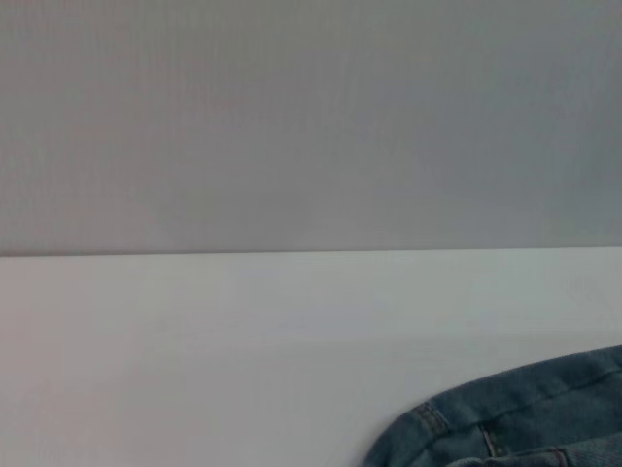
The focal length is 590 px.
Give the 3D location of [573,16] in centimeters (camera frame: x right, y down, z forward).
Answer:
(16.0, -13.1, 35.4)

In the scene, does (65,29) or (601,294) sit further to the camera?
(601,294)

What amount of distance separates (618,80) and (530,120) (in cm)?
5.9

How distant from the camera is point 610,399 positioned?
37.0 centimetres

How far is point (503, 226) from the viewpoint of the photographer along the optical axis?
46.8 cm

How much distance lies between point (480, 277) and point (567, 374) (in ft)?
0.299

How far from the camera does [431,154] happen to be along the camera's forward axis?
408 millimetres

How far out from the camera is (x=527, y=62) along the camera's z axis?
0.371 meters

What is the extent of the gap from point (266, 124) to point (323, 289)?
122 mm

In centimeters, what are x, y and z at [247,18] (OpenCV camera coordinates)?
(-3.1, -11.9, 32.7)

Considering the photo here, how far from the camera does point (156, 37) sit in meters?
0.328

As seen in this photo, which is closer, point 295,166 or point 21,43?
point 21,43

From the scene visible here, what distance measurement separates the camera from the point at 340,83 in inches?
14.19

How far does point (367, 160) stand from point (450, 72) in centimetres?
7.7

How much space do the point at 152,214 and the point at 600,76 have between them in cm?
31.1

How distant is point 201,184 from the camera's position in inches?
15.73

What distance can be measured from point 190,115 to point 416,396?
0.219 metres

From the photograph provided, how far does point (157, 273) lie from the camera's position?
412 mm

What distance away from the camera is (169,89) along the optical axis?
1.148 ft

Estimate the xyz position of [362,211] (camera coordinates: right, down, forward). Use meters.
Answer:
(0.043, -0.018, 0.436)

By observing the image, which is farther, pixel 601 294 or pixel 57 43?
pixel 601 294
